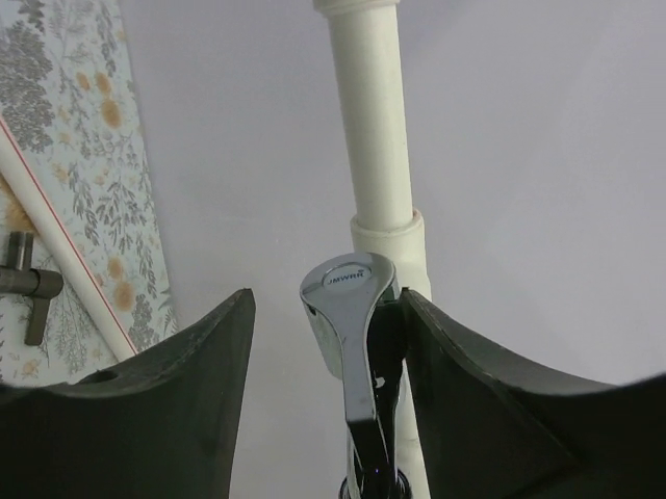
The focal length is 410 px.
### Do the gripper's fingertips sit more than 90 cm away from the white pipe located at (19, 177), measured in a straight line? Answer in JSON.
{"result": false}

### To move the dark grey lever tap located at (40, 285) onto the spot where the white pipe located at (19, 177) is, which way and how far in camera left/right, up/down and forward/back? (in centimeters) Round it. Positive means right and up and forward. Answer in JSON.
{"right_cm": -3, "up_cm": 11, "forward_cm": 2}

